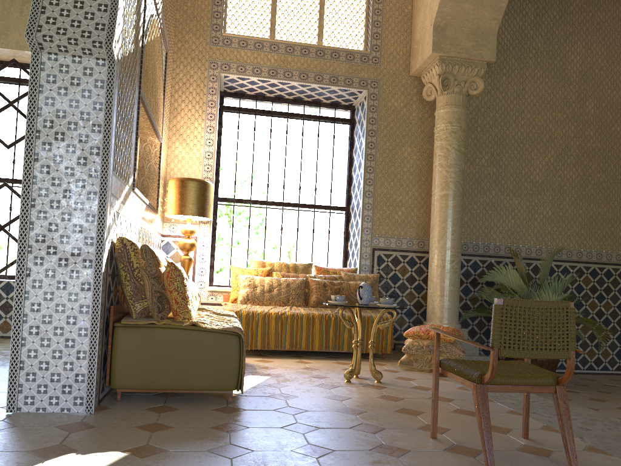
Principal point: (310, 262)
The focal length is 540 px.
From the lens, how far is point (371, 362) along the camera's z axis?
6.86 metres

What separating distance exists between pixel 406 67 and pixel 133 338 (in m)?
7.91

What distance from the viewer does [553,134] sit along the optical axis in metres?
11.0

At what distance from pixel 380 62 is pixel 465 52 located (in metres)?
1.66

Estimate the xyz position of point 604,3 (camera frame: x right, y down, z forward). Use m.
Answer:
(6.17, -5.45, 11.28)

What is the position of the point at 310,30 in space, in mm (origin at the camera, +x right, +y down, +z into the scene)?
(-6, -4538, 10464)

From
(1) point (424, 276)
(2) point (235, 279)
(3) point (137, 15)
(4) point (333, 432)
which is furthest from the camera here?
(1) point (424, 276)

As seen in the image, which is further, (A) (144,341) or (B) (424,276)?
(B) (424,276)

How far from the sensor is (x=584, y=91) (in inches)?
439

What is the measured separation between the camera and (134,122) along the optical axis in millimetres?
6029

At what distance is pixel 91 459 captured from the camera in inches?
140

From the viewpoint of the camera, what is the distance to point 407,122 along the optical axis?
10.5 meters

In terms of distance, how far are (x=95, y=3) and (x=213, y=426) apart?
379 centimetres

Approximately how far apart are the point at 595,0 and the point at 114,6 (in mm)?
10618

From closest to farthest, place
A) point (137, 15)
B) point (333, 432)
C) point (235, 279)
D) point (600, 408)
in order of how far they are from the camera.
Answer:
point (333, 432), point (137, 15), point (600, 408), point (235, 279)

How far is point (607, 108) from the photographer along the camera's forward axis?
1123 cm

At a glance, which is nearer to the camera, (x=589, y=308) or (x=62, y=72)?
(x=62, y=72)

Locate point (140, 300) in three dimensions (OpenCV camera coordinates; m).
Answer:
(-1.69, 0.37, 5.34)

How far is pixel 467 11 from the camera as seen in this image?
935cm

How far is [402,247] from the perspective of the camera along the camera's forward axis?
10.4m

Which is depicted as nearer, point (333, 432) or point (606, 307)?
point (333, 432)

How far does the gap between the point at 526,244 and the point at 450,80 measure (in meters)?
3.65

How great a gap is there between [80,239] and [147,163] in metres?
3.89
